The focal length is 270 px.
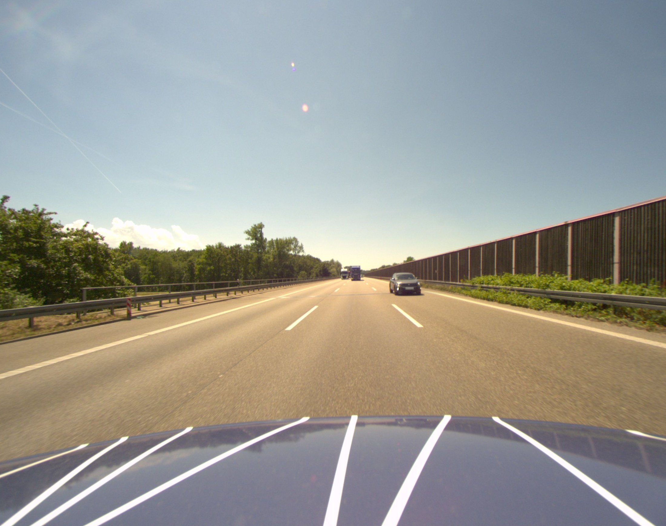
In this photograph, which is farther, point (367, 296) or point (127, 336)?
point (367, 296)

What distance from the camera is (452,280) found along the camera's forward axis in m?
24.2

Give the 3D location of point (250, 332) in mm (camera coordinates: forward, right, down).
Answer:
(8356, -2419, 2097)

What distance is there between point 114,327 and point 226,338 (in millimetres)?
5415

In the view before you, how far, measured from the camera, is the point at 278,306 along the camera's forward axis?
1505 centimetres

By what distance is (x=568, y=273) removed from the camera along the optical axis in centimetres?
1055

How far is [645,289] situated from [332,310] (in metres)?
10.4

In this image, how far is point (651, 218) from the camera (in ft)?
24.5

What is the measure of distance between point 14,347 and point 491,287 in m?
17.6

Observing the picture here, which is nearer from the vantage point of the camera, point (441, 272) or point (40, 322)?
point (40, 322)

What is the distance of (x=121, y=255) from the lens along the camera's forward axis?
16.7 metres

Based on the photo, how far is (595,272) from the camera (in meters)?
9.28

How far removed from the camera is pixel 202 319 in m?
11.2

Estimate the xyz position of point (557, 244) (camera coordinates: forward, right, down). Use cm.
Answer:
(1122, 976, -78)

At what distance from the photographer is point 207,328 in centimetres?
928

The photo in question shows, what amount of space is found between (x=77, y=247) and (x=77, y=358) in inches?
450

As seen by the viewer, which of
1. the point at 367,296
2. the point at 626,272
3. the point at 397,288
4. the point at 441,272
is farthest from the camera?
the point at 441,272

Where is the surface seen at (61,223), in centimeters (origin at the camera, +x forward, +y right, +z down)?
(1620, -1448, -202)

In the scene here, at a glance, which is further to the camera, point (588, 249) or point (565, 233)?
point (565, 233)

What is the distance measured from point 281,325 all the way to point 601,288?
10668 mm

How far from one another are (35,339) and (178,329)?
132 inches

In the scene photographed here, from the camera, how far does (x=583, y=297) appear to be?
7882 mm

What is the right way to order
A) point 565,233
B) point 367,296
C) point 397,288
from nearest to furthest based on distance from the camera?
1. point 565,233
2. point 367,296
3. point 397,288
